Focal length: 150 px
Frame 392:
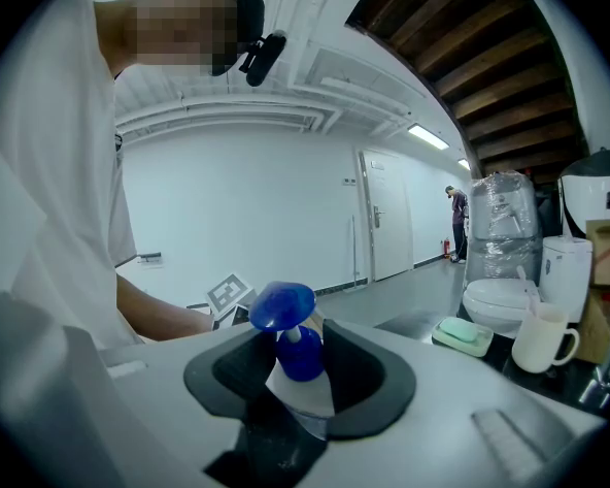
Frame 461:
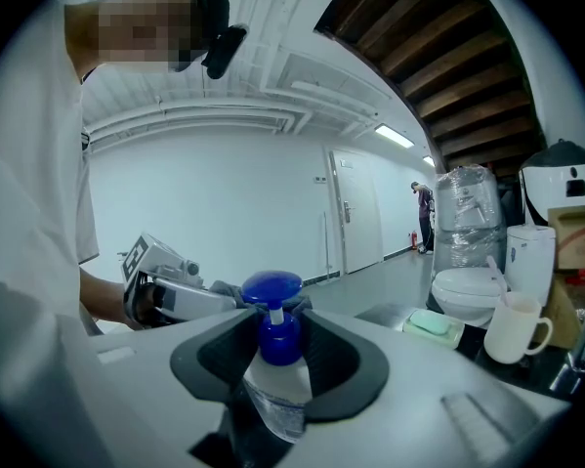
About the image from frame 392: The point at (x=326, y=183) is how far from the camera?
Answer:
about 1.94 m
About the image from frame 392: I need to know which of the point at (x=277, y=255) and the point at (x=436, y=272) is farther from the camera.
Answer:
the point at (x=436, y=272)
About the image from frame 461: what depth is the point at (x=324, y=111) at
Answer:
about 1.70 m
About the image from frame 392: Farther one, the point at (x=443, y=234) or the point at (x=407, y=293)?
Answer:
the point at (x=443, y=234)
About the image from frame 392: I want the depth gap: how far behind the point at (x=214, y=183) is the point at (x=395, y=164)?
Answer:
about 0.74 m
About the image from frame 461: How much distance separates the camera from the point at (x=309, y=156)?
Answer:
about 2.04 m
